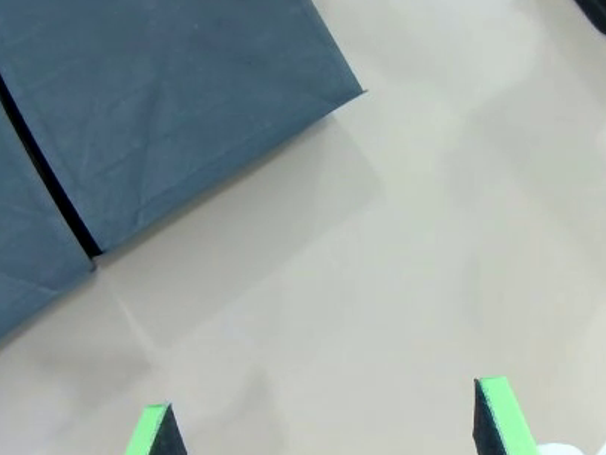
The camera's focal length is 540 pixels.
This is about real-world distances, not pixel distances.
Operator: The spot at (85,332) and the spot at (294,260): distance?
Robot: 160 millimetres
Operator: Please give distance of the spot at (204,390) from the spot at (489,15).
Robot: 468 millimetres
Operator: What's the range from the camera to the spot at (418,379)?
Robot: 401 millimetres
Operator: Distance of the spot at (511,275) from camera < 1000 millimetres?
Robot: yes
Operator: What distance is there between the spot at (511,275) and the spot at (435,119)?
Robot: 154 millimetres
